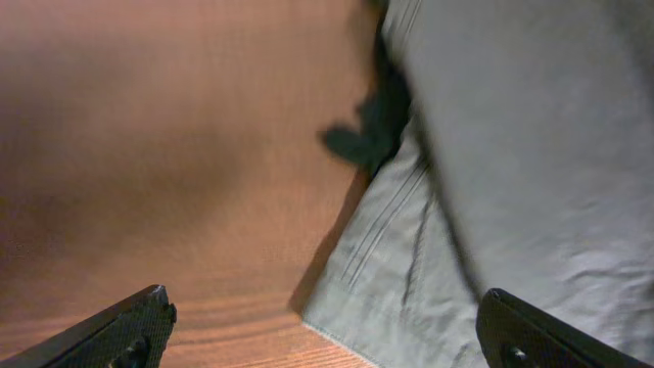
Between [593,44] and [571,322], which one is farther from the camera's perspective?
[593,44]

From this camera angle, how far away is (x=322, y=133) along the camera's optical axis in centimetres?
29.2

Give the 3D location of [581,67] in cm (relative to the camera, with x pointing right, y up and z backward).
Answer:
(22.5, 10.0, -28.6)

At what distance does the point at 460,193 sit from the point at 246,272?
0.552ft

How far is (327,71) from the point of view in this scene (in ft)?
1.035

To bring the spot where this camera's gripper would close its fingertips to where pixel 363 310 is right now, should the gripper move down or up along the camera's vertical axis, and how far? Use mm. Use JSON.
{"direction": "down", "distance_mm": 59}

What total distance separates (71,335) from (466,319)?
24.7 cm

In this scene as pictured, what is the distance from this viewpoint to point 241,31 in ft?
1.049

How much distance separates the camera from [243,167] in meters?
0.275

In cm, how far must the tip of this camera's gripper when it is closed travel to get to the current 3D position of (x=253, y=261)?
16.6

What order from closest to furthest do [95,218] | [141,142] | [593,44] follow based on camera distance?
1. [95,218]
2. [141,142]
3. [593,44]

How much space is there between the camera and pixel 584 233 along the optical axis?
24.7 centimetres

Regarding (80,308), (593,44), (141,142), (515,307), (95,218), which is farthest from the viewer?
(593,44)

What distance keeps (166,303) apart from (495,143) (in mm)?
252

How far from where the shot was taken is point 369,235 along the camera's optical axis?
24.9 cm

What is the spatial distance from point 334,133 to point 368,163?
40mm

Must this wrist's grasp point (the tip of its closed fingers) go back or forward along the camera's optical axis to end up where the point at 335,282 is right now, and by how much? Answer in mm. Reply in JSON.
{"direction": "forward", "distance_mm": 151}

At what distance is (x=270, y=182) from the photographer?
0.894 feet

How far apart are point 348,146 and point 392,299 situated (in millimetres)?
126

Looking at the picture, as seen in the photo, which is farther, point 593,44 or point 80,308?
point 593,44

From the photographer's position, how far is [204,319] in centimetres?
23.4

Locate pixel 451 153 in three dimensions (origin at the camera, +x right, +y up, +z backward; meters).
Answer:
(0.096, 0.022, -0.250)

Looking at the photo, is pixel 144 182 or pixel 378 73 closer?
pixel 144 182

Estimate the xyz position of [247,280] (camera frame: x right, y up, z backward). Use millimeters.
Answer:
(-56, -72, -245)

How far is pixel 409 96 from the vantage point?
28.8cm

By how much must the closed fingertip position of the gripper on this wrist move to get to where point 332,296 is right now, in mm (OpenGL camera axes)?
(6, -49, -149)

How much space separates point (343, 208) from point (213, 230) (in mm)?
104
